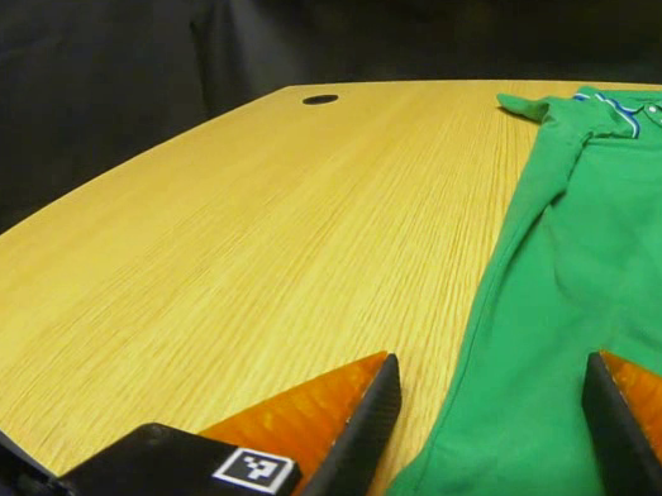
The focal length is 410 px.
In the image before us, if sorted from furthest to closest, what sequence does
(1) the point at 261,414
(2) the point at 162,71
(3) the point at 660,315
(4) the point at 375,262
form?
(2) the point at 162,71 > (4) the point at 375,262 > (3) the point at 660,315 > (1) the point at 261,414

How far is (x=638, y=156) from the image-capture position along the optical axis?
25.9cm

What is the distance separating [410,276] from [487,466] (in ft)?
0.396

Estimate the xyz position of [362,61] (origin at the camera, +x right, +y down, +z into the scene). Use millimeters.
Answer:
(37, -386, 682)

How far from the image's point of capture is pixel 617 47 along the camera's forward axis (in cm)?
45.7

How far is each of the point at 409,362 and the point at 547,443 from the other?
6.9 cm

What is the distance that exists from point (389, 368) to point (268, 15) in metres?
0.776

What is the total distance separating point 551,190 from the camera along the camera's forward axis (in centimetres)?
23.7

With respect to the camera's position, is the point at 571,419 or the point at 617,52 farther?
the point at 617,52

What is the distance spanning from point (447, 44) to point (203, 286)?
2.022 ft

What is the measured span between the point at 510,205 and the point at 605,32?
51.8cm

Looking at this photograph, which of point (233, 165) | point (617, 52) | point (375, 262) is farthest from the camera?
point (617, 52)

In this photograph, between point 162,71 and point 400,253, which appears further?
point 162,71

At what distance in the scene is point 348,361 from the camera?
178 millimetres

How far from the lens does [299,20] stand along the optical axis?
0.667 meters

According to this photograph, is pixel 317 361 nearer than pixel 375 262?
Yes

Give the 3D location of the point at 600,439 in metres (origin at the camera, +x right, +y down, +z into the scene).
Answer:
(0.077, 0.078, 0.100)

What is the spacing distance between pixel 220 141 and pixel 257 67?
36.2 cm

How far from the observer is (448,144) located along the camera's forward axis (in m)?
0.355

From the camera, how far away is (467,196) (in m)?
0.270

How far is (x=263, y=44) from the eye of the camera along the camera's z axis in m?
0.714

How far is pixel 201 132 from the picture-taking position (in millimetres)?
534

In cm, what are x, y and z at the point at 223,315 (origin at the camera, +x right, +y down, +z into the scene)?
(-6.2, 4.3, 21.8)
